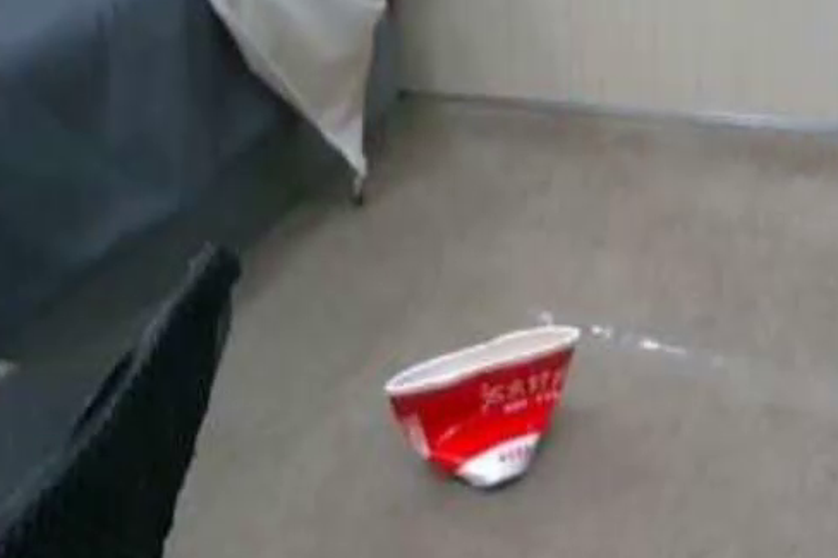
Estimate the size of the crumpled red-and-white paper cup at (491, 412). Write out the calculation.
Real span ≈ 13.3 cm
Edges: (408, 440), (563, 389)
Span in pixels = √((563 - 408)² + (440 - 389)²) = 163 px
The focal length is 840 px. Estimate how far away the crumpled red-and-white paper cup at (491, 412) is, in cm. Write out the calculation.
Distance = focal length · real span / span in pixels = 840 · 13.3 / 163 = 68.5 cm
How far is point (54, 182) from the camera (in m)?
0.724
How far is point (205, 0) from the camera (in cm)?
84.8
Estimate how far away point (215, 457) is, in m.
0.748
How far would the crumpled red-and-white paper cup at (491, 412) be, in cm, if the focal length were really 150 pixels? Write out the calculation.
Distance = focal length · real span / span in pixels = 150 · 13.3 / 163 = 12.2 cm
